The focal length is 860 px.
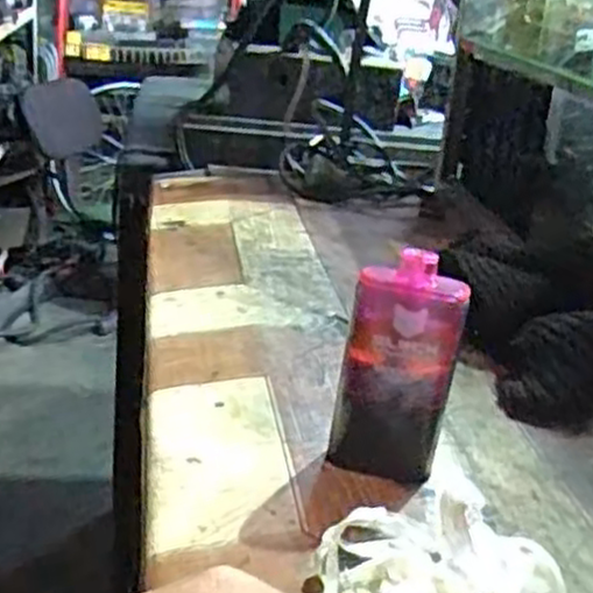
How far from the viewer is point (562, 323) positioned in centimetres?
47.5

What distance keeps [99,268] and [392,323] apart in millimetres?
2405

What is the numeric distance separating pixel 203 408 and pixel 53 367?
1881 mm

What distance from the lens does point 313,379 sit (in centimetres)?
46.4

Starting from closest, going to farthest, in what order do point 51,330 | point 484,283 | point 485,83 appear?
point 484,283 < point 485,83 < point 51,330

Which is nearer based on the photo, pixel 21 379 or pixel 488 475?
pixel 488 475

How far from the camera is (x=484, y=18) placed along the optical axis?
0.766 metres

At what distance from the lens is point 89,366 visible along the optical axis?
222.5cm

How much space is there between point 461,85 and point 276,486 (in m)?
0.570

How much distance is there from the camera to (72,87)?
2747 millimetres

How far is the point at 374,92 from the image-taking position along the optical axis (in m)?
0.894

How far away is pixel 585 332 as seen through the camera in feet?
1.532

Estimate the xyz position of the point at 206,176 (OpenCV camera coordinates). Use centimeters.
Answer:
(-8.8, -11.8, 83.7)

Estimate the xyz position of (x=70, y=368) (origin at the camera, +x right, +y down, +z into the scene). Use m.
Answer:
(-0.577, 0.184, 2.184)

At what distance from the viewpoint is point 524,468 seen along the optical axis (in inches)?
16.01

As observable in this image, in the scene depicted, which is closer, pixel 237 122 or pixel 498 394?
pixel 498 394

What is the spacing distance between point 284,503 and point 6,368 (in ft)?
6.501

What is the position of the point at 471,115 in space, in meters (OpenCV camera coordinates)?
(0.170, -0.176, 0.830)

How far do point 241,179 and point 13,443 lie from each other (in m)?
1.255

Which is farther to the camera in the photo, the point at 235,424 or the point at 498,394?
the point at 498,394

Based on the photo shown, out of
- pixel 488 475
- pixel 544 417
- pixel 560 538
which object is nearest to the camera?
pixel 560 538

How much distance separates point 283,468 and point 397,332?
8.1 cm

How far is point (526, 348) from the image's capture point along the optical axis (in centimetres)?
47.6
